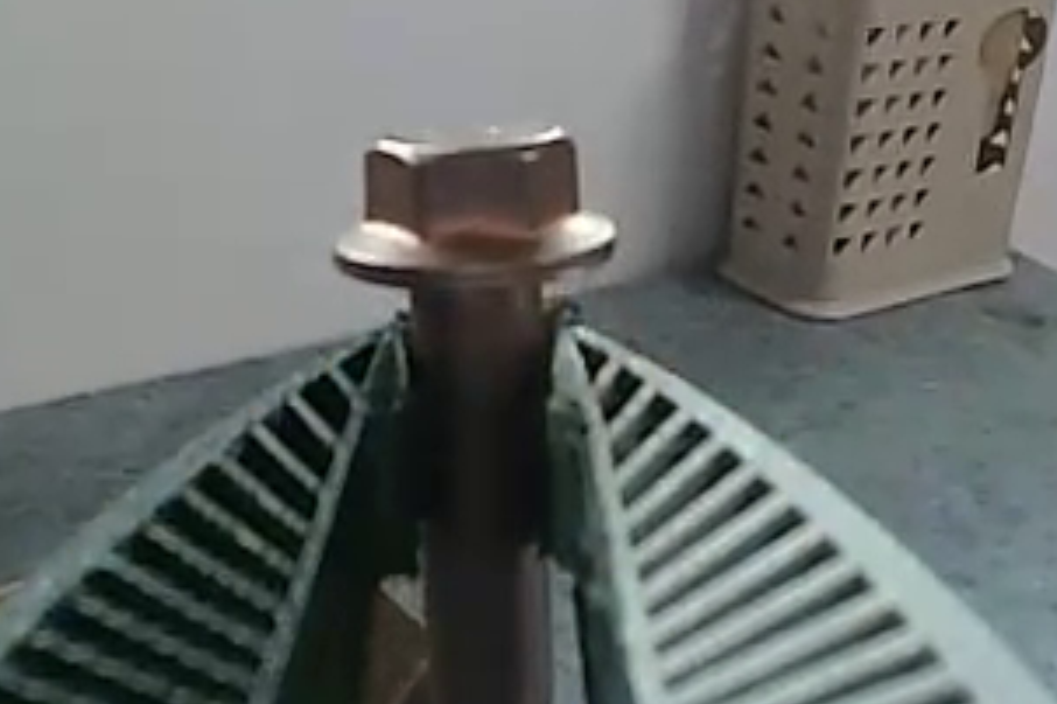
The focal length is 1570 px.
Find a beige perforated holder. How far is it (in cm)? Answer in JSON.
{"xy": [890, 89], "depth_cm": 61.9}
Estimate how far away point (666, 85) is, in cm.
66.3
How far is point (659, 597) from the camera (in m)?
0.087
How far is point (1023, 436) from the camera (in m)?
0.581
